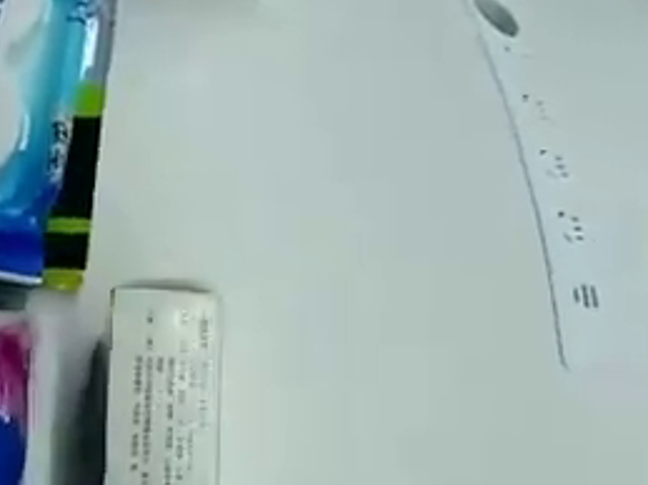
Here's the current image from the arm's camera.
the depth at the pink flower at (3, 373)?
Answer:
Approximately 12.0 cm.
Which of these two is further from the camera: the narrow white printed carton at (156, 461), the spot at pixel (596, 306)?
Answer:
It would be the spot at pixel (596, 306).
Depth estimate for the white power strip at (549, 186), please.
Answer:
31.1 cm or so.
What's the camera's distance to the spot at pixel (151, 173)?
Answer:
Depth: 20.1 cm.
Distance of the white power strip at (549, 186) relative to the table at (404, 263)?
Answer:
I'd say 13.9 cm.
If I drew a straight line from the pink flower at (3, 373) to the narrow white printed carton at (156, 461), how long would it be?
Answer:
Straight line: 5.3 cm.
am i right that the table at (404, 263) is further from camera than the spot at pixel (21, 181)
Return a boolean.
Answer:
true
